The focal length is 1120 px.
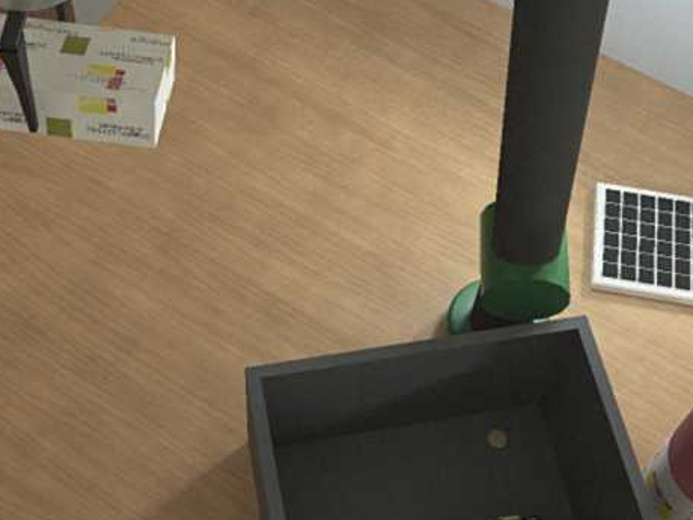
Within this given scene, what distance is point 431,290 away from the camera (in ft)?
3.883

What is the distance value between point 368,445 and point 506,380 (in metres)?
0.149

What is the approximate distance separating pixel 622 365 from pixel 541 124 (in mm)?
431

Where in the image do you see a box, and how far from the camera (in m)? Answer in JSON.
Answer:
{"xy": [64, 80], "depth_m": 0.795}

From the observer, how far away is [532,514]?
3.498 feet

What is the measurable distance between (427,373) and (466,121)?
0.402 m

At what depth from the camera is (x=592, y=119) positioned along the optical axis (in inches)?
51.56

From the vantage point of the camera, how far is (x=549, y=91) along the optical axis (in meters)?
0.768

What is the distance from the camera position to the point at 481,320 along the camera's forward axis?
1.091m

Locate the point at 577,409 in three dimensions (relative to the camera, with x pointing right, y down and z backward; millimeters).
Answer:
(206, 132, -1010)

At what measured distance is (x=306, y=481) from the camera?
1069 millimetres

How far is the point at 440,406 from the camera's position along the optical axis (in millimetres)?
1076

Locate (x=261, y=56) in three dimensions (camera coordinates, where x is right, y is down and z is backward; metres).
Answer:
(-0.101, -0.242, -1.329)

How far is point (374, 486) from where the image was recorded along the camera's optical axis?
1.070 metres
